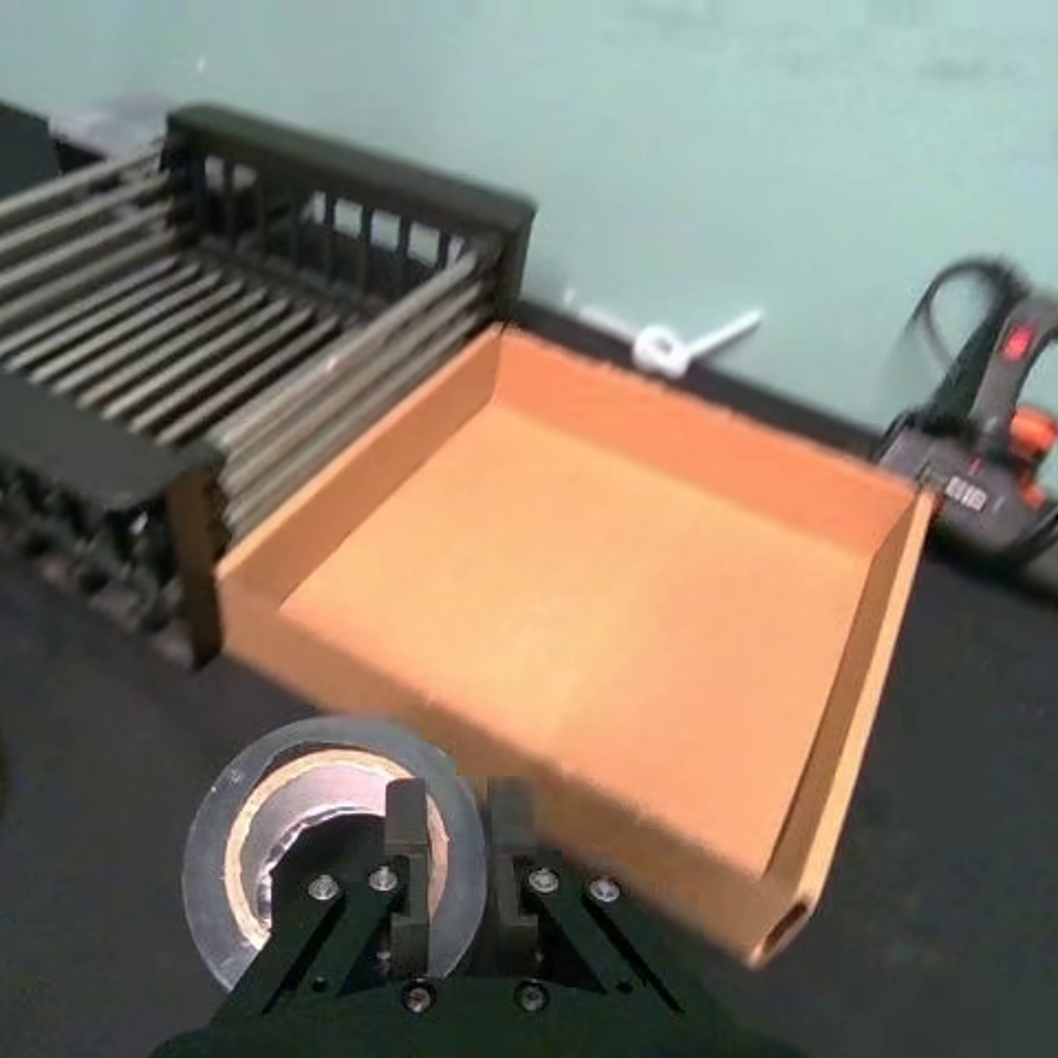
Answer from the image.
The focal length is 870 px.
Question: Find the true width of the brown box located at 624,594. (Unit: inches)
Answer: 8.0

Question: How far does the camera sit from the brown box located at 624,594? (Unit: inches)
Answer: 13.5

